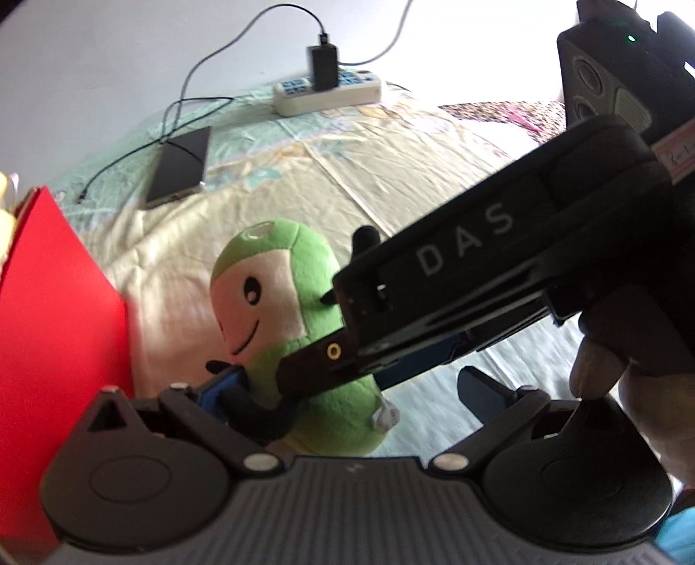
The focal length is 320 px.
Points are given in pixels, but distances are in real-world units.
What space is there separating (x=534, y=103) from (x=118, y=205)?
1.150 metres

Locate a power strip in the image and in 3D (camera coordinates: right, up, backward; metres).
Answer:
[326, 96], at (-0.044, 0.275, -0.398)

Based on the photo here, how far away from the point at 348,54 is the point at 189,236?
51.6cm

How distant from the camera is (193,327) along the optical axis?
0.690 ft

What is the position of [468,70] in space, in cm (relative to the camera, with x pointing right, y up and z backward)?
(29.5, 58.5, -67.9)

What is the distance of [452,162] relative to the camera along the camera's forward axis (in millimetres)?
333

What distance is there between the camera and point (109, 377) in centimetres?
15.2

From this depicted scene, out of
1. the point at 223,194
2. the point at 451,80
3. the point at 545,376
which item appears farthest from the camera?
the point at 451,80

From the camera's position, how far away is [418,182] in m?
0.308

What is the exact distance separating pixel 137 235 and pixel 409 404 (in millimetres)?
296

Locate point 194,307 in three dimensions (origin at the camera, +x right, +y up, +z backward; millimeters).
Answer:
(-122, -12, -221)

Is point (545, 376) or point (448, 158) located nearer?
point (545, 376)

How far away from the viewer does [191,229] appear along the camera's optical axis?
269 millimetres

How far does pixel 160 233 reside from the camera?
262mm

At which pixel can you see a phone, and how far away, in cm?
[180,164], 32.9 cm

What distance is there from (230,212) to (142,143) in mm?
312

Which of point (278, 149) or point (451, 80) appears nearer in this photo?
point (278, 149)

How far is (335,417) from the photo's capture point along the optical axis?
11.9cm

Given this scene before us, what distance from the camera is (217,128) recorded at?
0.400m
